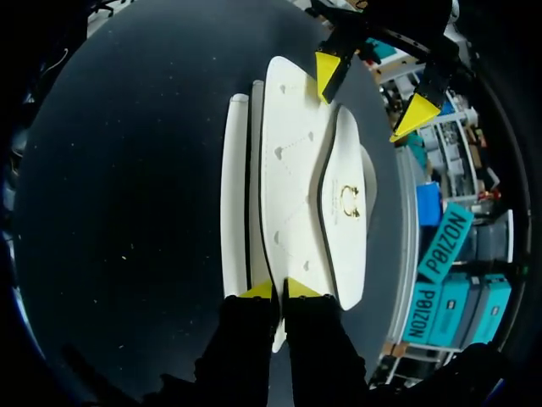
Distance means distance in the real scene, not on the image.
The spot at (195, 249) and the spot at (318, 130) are 12.8 cm apart.
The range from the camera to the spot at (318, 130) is 12.9 cm.
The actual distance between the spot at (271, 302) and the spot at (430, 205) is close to 84.3 cm.
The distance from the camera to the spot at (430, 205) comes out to 58.8 cm.
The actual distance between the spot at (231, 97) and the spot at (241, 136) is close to 4.2 cm.
